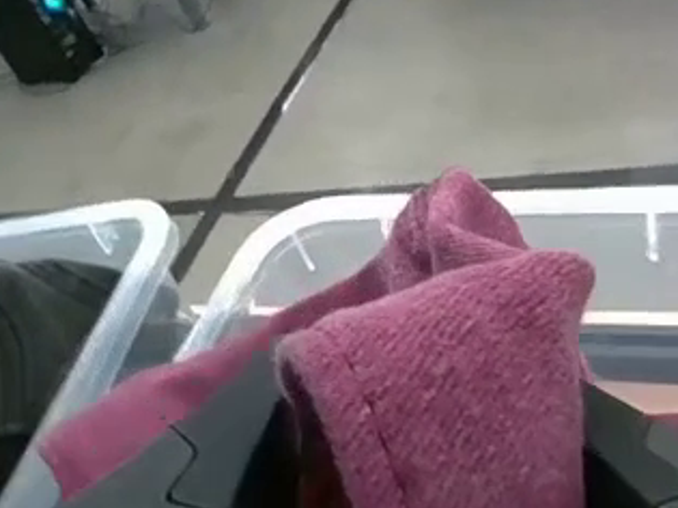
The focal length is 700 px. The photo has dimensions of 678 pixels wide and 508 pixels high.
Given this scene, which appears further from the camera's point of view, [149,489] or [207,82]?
[207,82]

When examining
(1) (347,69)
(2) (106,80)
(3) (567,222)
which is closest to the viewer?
(3) (567,222)

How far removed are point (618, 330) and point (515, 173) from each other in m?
1.544

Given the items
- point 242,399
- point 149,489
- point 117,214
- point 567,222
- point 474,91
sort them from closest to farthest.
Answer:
1. point 149,489
2. point 242,399
3. point 567,222
4. point 117,214
5. point 474,91

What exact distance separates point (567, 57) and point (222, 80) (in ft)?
4.429

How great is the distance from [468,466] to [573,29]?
2.380 m

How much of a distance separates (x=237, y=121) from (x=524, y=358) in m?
2.509

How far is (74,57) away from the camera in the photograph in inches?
131.20

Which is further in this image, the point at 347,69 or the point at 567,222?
the point at 347,69

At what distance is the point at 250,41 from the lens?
296.9cm

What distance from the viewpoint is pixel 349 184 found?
201.2cm

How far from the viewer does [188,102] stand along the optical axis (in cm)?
275.9

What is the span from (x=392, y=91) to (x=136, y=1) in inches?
77.15

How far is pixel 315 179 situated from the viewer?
2087 mm

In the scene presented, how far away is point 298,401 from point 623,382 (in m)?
0.292

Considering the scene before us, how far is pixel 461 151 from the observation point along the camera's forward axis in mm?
1949

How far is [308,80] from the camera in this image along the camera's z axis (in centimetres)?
255.7

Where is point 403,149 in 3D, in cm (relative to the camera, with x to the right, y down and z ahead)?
(18.9, -30.6, 205.0)

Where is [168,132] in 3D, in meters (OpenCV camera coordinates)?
(-0.642, -0.460, 2.632)

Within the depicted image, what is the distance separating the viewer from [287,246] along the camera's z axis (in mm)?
252

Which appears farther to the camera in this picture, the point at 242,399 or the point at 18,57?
the point at 18,57

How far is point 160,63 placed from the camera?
316.5cm

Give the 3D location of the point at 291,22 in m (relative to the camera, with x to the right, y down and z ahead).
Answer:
(-0.202, -0.989, 2.976)
